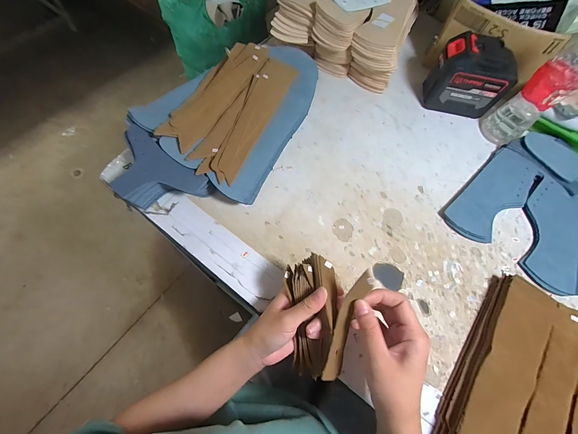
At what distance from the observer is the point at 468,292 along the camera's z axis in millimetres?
379

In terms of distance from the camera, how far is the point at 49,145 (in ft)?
4.624

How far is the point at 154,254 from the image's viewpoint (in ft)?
3.932

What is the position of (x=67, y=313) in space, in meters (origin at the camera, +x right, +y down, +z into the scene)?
(-0.907, 0.395, 1.129)

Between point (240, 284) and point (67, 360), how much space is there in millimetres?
1130

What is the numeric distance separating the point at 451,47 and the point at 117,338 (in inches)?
54.06

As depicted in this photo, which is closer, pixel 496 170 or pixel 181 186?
pixel 181 186

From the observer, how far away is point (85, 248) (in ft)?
4.032

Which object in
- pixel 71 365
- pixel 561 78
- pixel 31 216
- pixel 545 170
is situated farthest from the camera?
pixel 31 216

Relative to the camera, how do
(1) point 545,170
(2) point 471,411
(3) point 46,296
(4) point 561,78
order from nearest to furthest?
(2) point 471,411, (4) point 561,78, (1) point 545,170, (3) point 46,296

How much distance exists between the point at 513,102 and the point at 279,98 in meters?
0.406

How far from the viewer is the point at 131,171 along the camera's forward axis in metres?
0.381

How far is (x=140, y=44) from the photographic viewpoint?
1766mm

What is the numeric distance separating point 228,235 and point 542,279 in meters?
0.449

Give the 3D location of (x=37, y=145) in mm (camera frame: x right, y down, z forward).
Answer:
(-1288, -369, 1414)

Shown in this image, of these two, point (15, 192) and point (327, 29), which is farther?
point (15, 192)

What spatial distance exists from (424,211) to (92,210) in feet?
4.627

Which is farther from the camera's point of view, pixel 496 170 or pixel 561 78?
pixel 496 170

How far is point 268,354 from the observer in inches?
11.80

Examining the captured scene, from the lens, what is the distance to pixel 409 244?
400 millimetres

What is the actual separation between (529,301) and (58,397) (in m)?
1.396

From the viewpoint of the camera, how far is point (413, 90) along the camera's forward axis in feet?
1.725

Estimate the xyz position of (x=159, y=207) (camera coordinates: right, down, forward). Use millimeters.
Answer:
(-185, -14, 395)
